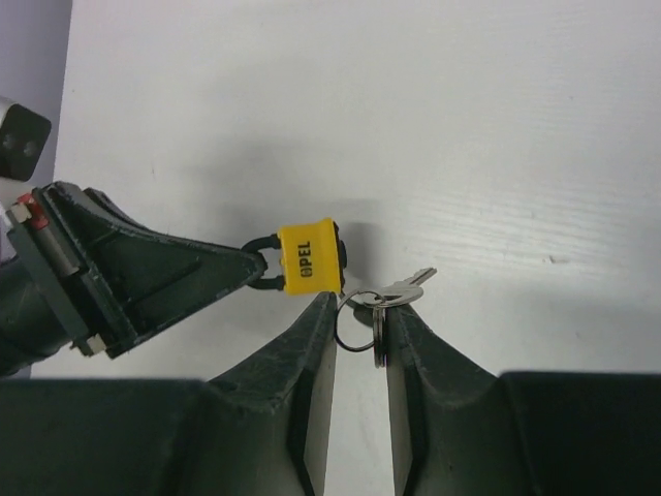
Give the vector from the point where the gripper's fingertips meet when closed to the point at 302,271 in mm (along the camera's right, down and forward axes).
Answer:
(-27, -4, 132)

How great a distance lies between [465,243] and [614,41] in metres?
0.138

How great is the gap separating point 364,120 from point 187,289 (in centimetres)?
16.5

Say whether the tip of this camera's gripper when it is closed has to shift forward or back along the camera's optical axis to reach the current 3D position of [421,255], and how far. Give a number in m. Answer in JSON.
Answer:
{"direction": "forward", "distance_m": 0.142}

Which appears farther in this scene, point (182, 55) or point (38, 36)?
point (38, 36)

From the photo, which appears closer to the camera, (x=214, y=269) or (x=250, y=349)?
(x=214, y=269)

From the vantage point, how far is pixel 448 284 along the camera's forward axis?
0.917 feet

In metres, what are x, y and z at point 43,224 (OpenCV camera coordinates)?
(-0.150, -0.012, 0.249)

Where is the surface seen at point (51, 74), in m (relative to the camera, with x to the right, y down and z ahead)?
(-0.345, -0.215, 0.583)

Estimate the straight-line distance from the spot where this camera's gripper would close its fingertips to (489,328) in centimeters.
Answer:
14.7

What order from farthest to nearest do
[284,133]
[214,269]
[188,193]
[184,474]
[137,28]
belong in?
[137,28]
[188,193]
[284,133]
[214,269]
[184,474]

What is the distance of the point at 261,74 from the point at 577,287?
0.289 meters

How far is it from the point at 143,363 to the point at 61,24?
437 mm

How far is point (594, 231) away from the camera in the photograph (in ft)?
0.765

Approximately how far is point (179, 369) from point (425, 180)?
0.286 meters

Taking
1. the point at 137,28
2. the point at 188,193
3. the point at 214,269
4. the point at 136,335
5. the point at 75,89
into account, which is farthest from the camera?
the point at 75,89

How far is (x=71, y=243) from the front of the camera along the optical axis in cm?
25.1

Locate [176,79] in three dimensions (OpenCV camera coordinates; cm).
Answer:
(-14.5, -16.1, 43.8)

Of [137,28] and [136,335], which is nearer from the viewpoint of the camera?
[136,335]

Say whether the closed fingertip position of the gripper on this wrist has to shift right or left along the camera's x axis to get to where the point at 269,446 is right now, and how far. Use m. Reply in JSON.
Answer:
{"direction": "left", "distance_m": 0.016}

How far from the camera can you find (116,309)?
25.3cm

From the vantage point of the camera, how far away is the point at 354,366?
318 millimetres

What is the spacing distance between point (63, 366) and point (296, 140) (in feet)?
1.313

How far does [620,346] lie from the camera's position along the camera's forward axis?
22.4cm

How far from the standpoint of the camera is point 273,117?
367 millimetres

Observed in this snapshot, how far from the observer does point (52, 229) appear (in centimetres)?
24.9

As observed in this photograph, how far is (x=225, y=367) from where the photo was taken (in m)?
0.389
